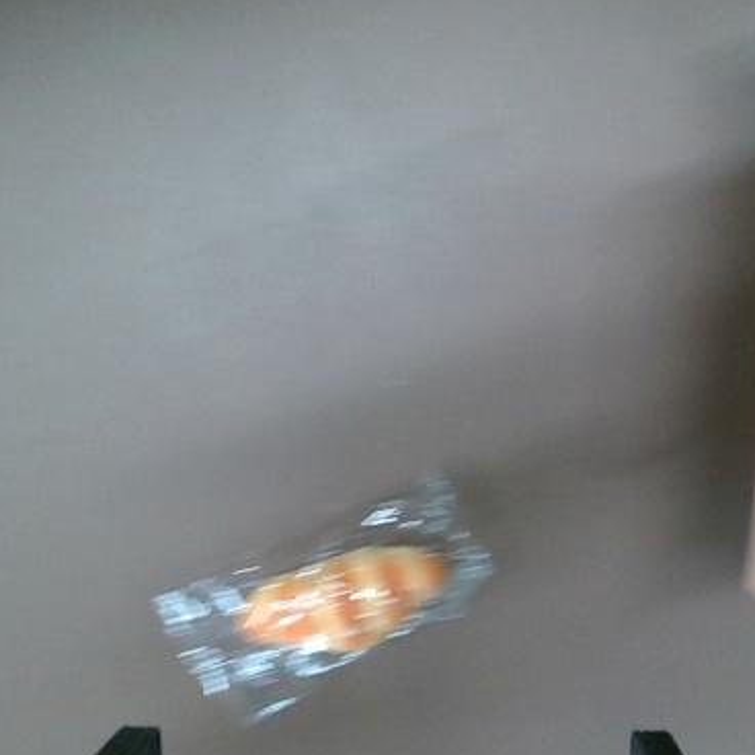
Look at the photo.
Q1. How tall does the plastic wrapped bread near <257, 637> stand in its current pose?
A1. approx. 2.9 cm

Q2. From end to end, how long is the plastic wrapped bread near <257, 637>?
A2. approx. 21.3 cm

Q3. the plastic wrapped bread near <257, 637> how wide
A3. approx. 8.4 cm

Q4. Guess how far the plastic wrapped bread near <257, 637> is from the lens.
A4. approx. 52.5 cm

